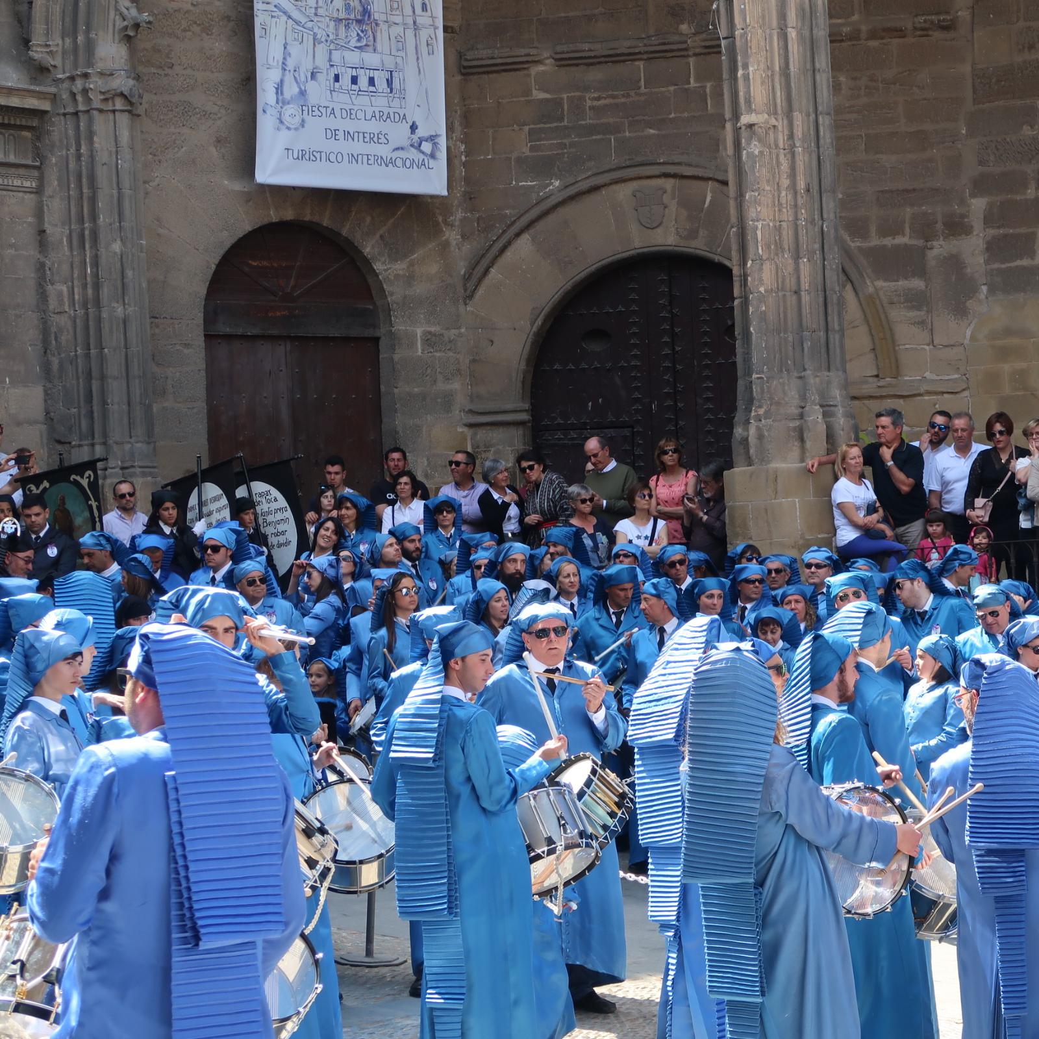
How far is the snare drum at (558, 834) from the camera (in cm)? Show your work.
Edge pixels: (530, 791), (571, 883)
Real size: about 35.9 cm
Size in pixels = sqrt((571 - 530)^2 + (883 - 791)^2) = 101 px
Focal length: about 1850 px
Depth = focal length * real size / size in pixels = 1850 * 35.9 / 101 = 657.6 cm
